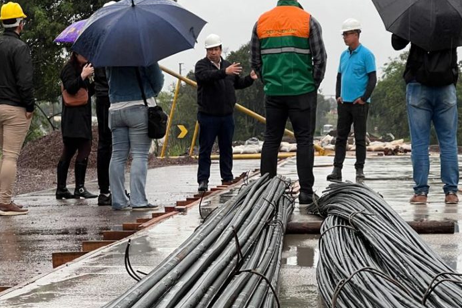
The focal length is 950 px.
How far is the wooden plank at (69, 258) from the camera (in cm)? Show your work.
Opposite edges: (51, 255), (86, 252)
True size ≈ 21.5 cm
Size in the image = √((86 - 51)² + (255 - 252)²) = 35 px
Depth = focal length · true size / size in the image = 950 · 21.5 / 35 = 583.6 cm
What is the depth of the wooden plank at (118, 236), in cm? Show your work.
Opposite edges: (102, 233), (134, 233)
True size ≈ 23.1 cm
Size in the image = 134 - 102 = 32 px
Depth = focal length · true size / size in the image = 950 · 23.1 / 32 = 685.8 cm
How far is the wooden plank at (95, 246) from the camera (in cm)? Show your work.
Opposite edges: (81, 251), (115, 240)
True size ≈ 23.6 cm
Size in the image = √((115 - 81)² + (251 - 240)²) = 36 px
Depth = focal length · true size / size in the image = 950 · 23.6 / 36 = 622.8 cm
